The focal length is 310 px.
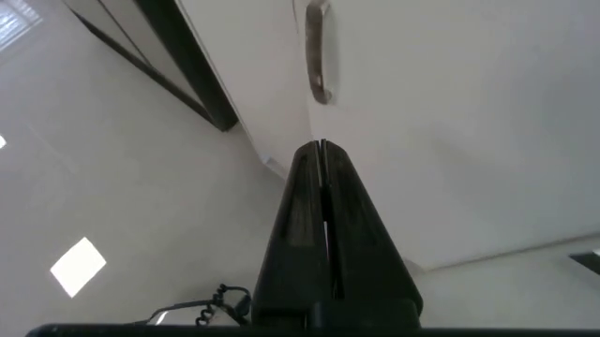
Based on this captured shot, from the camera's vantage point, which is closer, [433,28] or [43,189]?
[433,28]

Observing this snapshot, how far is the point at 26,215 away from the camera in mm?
1029

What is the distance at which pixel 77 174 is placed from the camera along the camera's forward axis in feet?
3.46

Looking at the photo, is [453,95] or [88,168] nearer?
[453,95]

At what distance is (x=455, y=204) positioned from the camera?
408 mm

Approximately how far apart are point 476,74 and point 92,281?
44.11 inches

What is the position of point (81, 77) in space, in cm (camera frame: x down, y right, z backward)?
(-35.3, -84.6, -118.0)

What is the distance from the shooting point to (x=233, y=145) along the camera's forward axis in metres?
1.01

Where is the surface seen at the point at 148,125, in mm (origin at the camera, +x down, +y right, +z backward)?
(-148, -531, -1078)

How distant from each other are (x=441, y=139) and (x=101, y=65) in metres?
1.31

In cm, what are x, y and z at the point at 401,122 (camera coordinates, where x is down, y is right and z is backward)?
(-5.1, 11.5, -34.2)

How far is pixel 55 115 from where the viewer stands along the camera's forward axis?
1140 mm

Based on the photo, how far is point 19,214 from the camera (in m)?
1.03

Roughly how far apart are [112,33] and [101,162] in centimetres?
43.2

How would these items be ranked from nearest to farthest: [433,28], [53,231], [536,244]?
1. [433,28]
2. [536,244]
3. [53,231]

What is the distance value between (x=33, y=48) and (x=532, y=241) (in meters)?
1.74

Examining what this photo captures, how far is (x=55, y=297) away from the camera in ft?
3.06

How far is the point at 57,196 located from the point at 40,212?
0.07 meters

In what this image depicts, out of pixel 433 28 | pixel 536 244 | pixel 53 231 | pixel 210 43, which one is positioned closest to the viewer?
pixel 433 28

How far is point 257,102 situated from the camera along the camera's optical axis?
598mm

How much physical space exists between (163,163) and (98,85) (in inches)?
17.56

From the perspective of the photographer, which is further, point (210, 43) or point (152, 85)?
point (152, 85)

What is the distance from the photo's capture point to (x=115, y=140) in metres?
1.08
